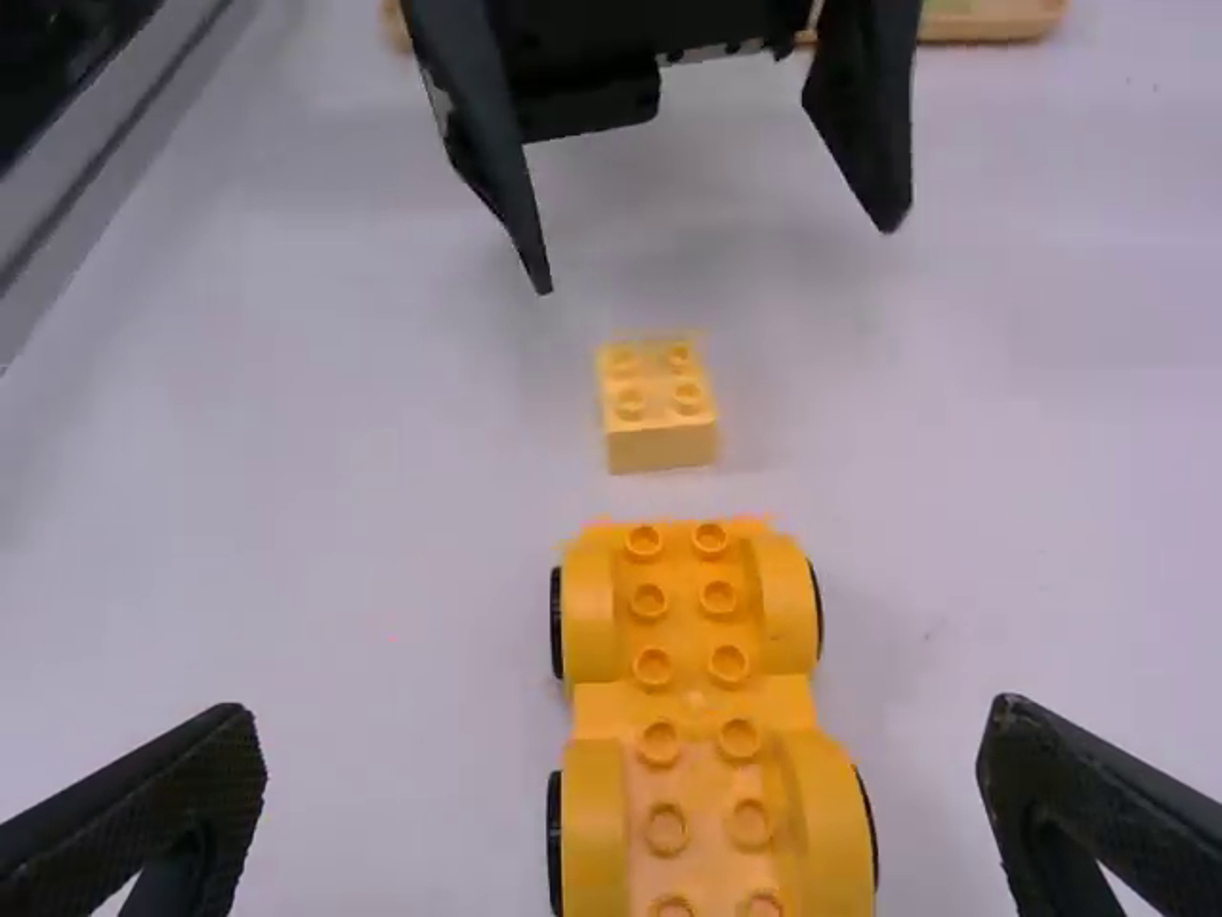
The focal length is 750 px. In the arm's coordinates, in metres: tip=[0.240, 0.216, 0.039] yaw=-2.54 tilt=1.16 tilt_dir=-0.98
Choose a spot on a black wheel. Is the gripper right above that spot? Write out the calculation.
Black wheel: pixel (554, 782)
Where the gripper would land: (617, 845)
Offset right in the image ≈ -0.012 m
Offset up in the image ≈ 0.012 m
Image right, in the arm's axes = (cos(yaw), sin(yaw)) = (cos(-2.54), sin(-2.54)) = (-0.824, -0.566)
Image up, in the arm's axes = (-sin(yaw), cos(yaw)) = (0.566, -0.824)
Move = offset right * image right + offset up * image up = -0.012 * (-0.824, -0.566) + 0.012 * (0.566, -0.824) = (0.017, -0.003) m
Target = tip + move = (0.240, 0.216) + (0.017, -0.003) = (0.257, 0.213) m
Length of the move = sqrt(0.017^2 + (-0.003)^2) = 0.017 m
Lined up (within 0.02 m)? 0.017 < 0.02, so yes
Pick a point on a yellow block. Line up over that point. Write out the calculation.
Yellow block: pixel (659, 409)
Where the gripper would land: (617, 845)
Offset right in the image ≈ 0.012 m
Offset up in the image ≈ 0.115 m
Image right, in the arm's axes = (cos(yaw), sin(yaw)) = (cos(-2.54), sin(-2.54)) = (-0.824, -0.566)
Image up, in the arm's axes = (-sin(yaw), cos(yaw)) = (0.566, -0.824)
Move = offset right * image right + offset up * image up = 0.012 * (-0.824, -0.566) + 0.115 * (0.566, -0.824) = (0.055, -0.102) m
Target = tip + move = (0.240, 0.216) + (0.055, -0.102) = (0.295, 0.114) m
Length of the move = sqrt(0.055^2 + (-0.102)^2) = 0.116 m
Lined up before moving (within 0.02 m)? 0.116 >= 0.02, so no
